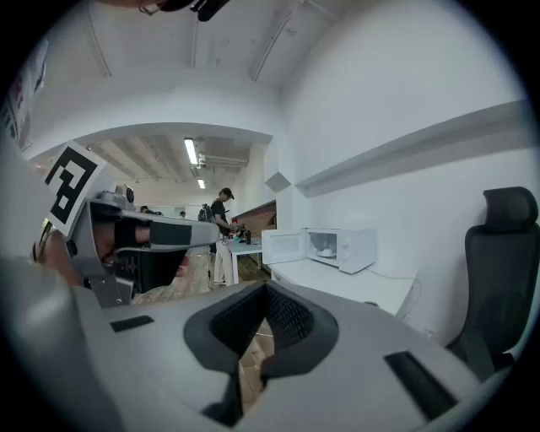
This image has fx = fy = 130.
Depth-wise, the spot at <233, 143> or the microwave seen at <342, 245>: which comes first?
The microwave seen at <342, 245>.
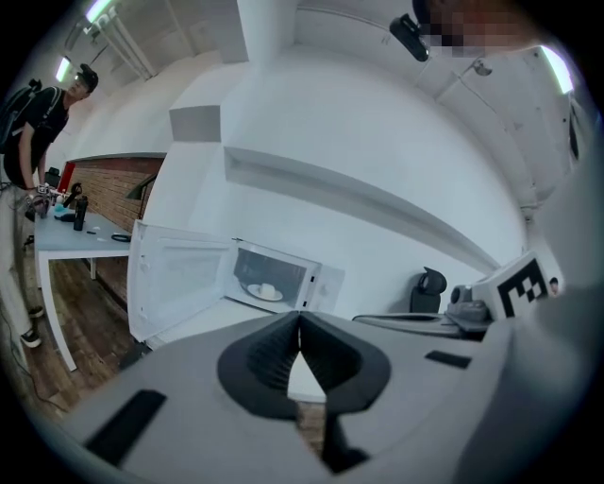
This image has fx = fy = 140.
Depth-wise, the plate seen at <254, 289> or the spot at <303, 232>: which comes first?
The plate seen at <254, 289>.
